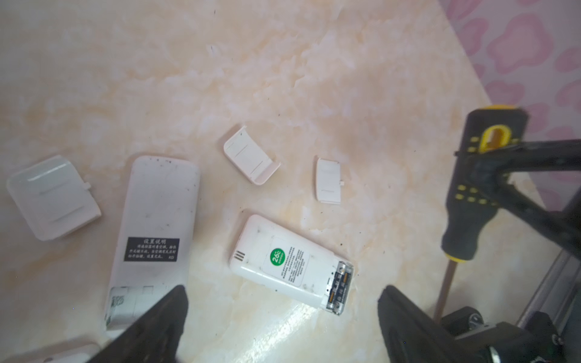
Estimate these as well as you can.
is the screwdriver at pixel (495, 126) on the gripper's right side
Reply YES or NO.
YES

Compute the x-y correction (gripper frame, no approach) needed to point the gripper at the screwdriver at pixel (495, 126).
right 119mm, up 63mm

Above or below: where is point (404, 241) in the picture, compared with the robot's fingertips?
above

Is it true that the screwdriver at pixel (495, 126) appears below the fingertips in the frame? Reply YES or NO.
NO

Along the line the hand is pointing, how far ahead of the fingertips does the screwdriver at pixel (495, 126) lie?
50mm

